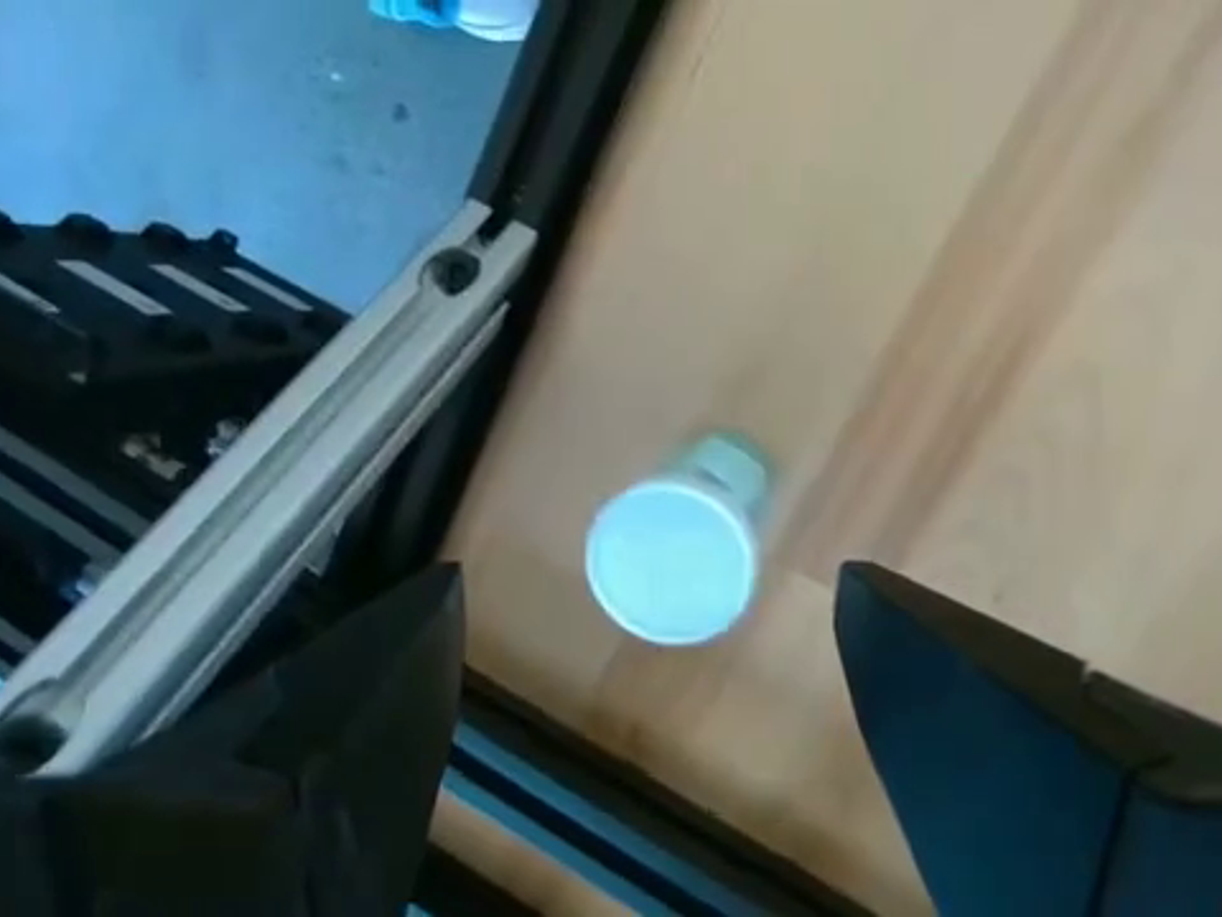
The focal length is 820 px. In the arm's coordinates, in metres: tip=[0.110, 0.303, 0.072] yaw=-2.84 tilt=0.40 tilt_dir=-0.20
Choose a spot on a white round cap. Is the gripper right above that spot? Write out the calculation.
White round cap: at (673, 556)
Going straight down, the gripper lands at: (699, 551)
Gap right in the image ≈ -0.004 m
Gap up in the image ≈ -0.002 m
Image right, in the arm's axes = (cos(yaw), sin(yaw)) = (cos(-2.84), sin(-2.84)) = (-0.955, -0.297)
Image up, in the arm's axes = (-sin(yaw), cos(yaw)) = (0.297, -0.955)
Move = gap right · image right + gap up · image up = -0.004 · (-0.955, -0.297) + (-0.002) · (0.297, -0.955) = (0.003, 0.003) m
Goal = tip + move = (0.110, 0.303) + (0.003, 0.003) = (0.113, 0.306) m
Length of the move = √(0.003² + 0.003²) = 0.004 m
Lined up (within 0.02 m)? 0.004 < 0.02, so yes
